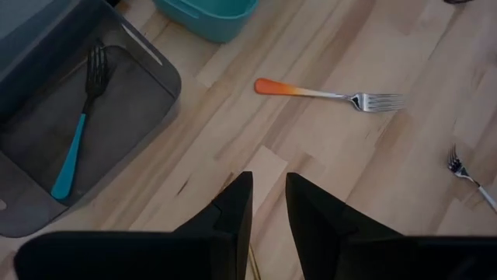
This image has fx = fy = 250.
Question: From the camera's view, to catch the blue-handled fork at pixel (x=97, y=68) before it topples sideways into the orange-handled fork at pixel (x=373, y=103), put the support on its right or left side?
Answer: right

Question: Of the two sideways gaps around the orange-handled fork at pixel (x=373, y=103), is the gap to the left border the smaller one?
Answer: no

